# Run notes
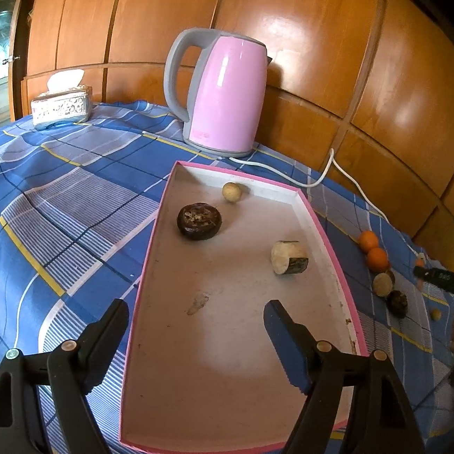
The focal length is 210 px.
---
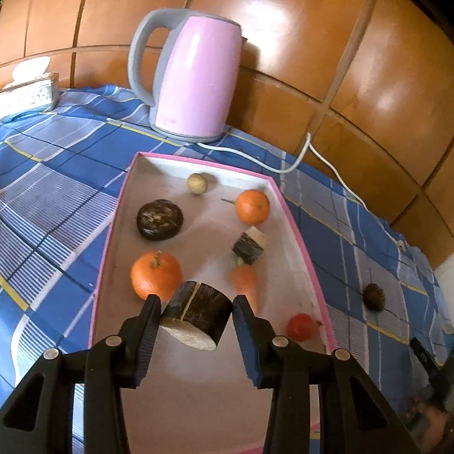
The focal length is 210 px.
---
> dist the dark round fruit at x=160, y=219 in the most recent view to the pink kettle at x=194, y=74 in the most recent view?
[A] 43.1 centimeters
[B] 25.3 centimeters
B
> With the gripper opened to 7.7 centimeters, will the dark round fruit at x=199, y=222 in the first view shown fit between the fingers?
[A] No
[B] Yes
B
